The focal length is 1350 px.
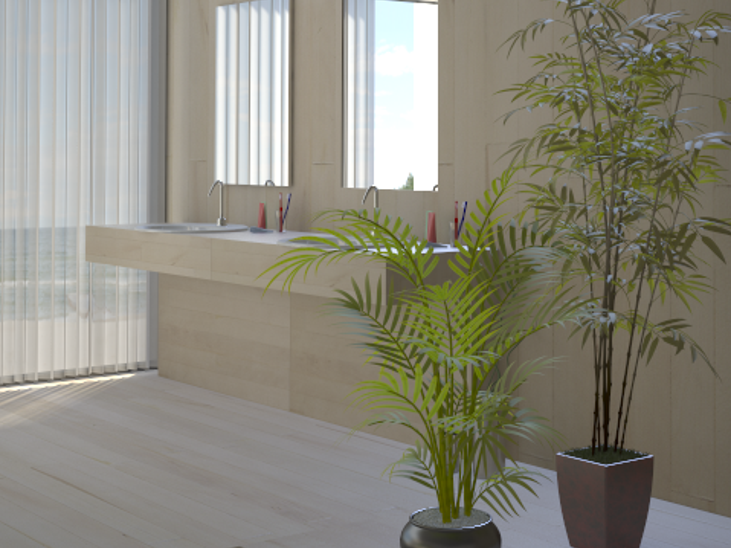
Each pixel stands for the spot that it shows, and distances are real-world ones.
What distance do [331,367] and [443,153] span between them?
1066 millimetres

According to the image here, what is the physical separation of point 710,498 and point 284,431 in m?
1.91

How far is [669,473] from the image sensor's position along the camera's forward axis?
4462mm

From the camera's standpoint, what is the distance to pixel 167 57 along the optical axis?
706 centimetres

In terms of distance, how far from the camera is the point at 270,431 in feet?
18.4

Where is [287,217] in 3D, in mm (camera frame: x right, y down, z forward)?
(-355, -260, 6207)

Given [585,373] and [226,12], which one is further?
[226,12]

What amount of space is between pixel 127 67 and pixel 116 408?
1.77 m

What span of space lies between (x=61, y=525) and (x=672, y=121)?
220 cm

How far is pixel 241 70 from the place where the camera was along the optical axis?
6427 millimetres

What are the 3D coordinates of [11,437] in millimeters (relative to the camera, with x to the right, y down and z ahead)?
(-1400, 638, 5532)

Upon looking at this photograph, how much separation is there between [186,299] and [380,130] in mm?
1610

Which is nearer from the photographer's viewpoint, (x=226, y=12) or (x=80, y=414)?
(x=80, y=414)

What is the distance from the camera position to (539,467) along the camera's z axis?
4951 mm

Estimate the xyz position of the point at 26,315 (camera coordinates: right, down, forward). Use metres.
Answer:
(-1.63, 0.19, 6.66)

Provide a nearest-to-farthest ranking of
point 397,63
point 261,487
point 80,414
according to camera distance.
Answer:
1. point 261,487
2. point 397,63
3. point 80,414

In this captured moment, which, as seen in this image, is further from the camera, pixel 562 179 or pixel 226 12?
pixel 226 12

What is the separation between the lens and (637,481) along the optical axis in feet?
12.8

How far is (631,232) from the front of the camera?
14.9 ft

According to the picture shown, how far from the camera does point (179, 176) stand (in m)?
7.00

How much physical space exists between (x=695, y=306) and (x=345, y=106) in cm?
205

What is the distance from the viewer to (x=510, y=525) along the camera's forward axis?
13.8ft

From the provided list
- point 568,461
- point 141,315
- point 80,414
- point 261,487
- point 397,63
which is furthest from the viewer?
point 141,315
